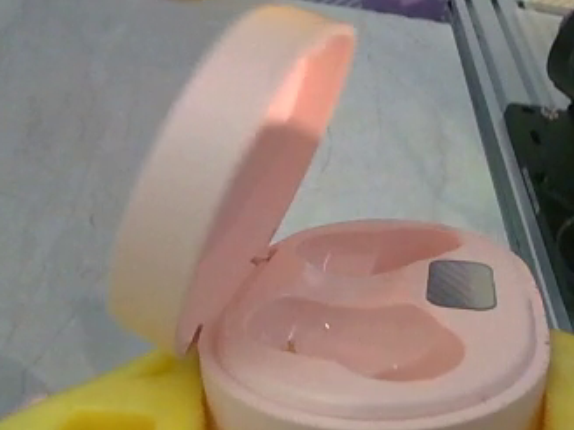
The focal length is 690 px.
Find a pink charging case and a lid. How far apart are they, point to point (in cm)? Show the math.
Pink charging case: pixel (375, 350), depth: about 7.1 cm
Lid: pixel (235, 145), depth: about 6.0 cm
Difference across the image: about 2.5 cm
Depth difference = 7.1 - 6.0 = 1.1 cm
Straight-line distance = sqrt(difference across the image^2 + depth difference^2) = sqrt(2.5^2 + 1.1^2) = 2.7 cm
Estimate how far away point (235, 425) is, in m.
0.063
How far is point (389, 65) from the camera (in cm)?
57.2
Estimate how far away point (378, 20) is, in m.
0.638
